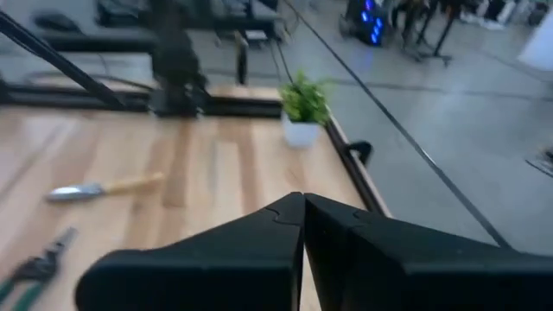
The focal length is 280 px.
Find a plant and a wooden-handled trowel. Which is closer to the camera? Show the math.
Plant: pixel (304, 96), depth ≈ 54.8 cm
Wooden-handled trowel: pixel (85, 191), depth ≈ 43.8 cm
Compare the depths: 43.8 < 54.8
Closer: wooden-handled trowel
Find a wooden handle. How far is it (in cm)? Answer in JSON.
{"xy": [122, 186], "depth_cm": 46.5}
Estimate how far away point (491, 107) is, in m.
3.168
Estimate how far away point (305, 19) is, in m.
4.748
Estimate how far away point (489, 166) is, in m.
2.249
